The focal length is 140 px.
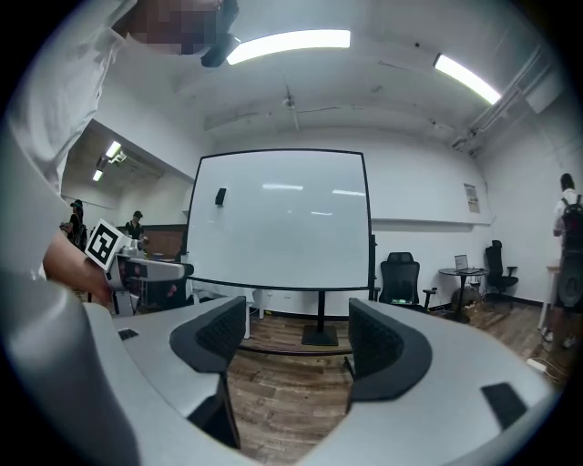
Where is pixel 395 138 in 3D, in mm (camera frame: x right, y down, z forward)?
(1942, -1745, 1906)

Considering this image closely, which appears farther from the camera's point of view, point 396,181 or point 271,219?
point 396,181

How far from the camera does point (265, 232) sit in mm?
837

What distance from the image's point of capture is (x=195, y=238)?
85.6 cm

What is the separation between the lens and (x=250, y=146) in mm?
2389

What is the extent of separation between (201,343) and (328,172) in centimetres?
97.8

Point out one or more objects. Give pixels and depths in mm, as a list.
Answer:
- whiteboard [281,219]: 841 mm

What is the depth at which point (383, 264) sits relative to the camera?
68.06 inches

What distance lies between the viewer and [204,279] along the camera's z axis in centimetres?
81.0

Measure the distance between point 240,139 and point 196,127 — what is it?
92.8cm

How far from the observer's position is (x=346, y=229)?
0.815 m

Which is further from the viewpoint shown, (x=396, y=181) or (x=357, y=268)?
(x=396, y=181)

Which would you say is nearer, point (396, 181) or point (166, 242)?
point (396, 181)

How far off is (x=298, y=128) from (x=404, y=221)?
2.417 meters

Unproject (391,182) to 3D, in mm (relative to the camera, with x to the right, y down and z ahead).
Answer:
(1595, -795, 1855)

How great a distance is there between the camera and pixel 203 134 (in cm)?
213.6

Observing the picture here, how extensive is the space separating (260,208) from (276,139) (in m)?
2.167

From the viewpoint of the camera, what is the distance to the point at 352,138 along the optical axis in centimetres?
206.3
